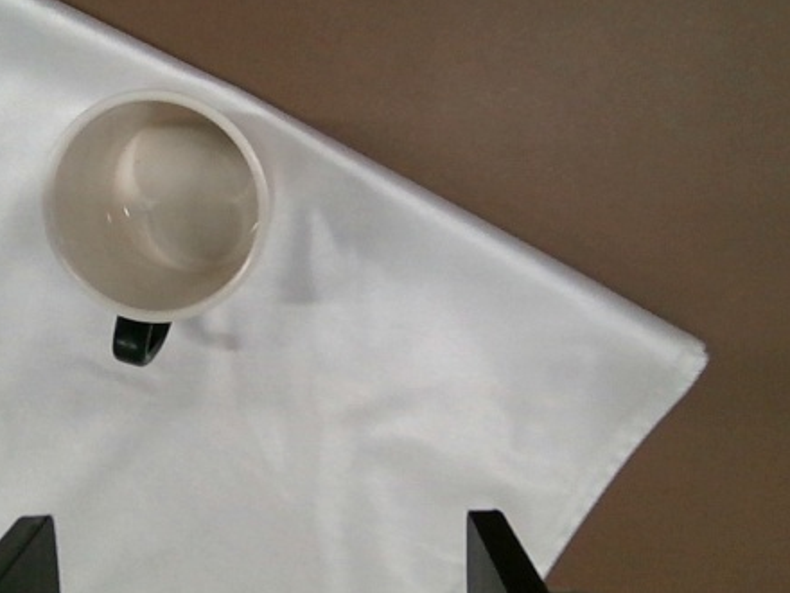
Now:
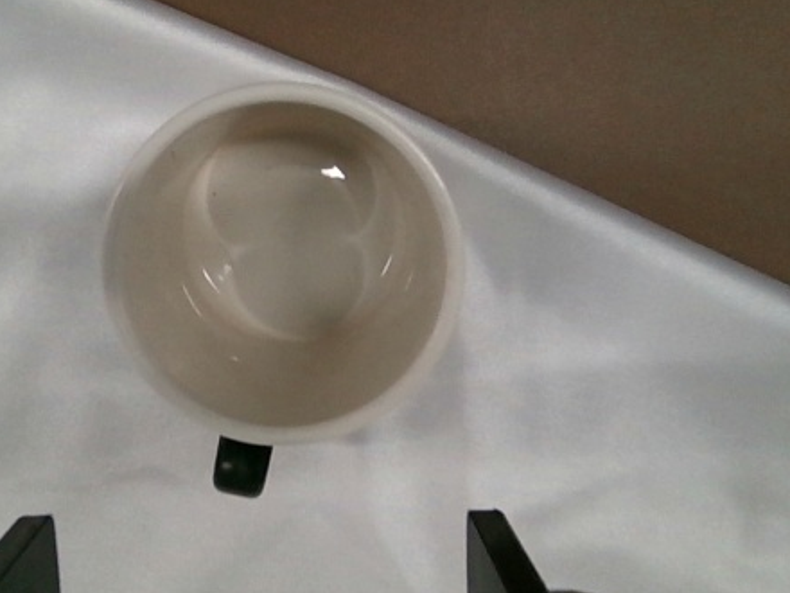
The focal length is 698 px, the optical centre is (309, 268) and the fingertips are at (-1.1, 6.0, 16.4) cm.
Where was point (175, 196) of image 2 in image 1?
[108, 161]
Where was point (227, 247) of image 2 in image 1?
[144, 200]
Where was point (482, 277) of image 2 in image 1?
[326, 235]
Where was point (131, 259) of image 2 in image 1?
[68, 202]
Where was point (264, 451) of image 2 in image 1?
[149, 335]
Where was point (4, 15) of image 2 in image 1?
out of view
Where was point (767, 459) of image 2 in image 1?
[529, 380]
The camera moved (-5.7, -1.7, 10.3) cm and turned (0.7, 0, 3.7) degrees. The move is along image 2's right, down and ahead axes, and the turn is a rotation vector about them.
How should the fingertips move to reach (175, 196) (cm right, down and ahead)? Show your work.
Same point in image 1: (108, 161)
Lens distortion: small
Corrected for the turn = (108, 161) rotated by (-0.7, 0, -3.7) degrees = (102, 183)
Disparity in x = 102 - 175 = -73 px
Pixels from centre = 102 - 309 = -207 px
Depth = (focal length · move right - pixels from centre · move ahead) / disparity = (698 · (-5.7) - (-207) · 10.3) / (-73) = (-3978.6 - (-2132.1)) / (-73) = -1846.5 / (-73) = 25.3 cm
Right of the camera = (x - centre x) · depth / focal length = (175 - 309) · 25.3 / 698 = -4.9 cm
Down from the camera = (y - centre y) · depth / focal length = (196 - 268) · 25.3 / 698 = -2.6 cm
Offset = (right, down, depth) - fingertips = (-4.9, -2.6, 25.3) - (-1.1, 6.0, 16.4) = (-3.8, -8.6, 8.9) cm
Between the fingers? no
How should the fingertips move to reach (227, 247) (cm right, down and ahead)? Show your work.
Same point in image 1: (144, 200)
Lens distortion: small
Corrected for the turn = (144, 200) rotated by (-0.7, 0, -3.7) degrees = (140, 219)
Disparity in x = 140 - 227 = -87 px
Pixels from centre = 140 - 309 = -169 px
Depth = (focal length · move right - pixels from centre · move ahead) / disparity = (698 · (-5.7) - (-169) · 10.3) / (-87) = (-3978.6 - (-1740.7)) / (-87) = -2237.9 / (-87) = 25.7 cm
Right of the camera = (x - centre x) · depth / focal length = (227 - 309) · 25.7 / 698 = -3.0 cm
Down from the camera = (y - centre y) · depth / focal length = (247 - 268) · 25.7 / 698 = -0.8 cm
Offset = (right, down, depth) - fingertips = (-3.0, -0.8, 25.7) - (-1.1, 6.0, 16.4) = (-1.9, -6.8, 9.3) cm
Between the fingers? no
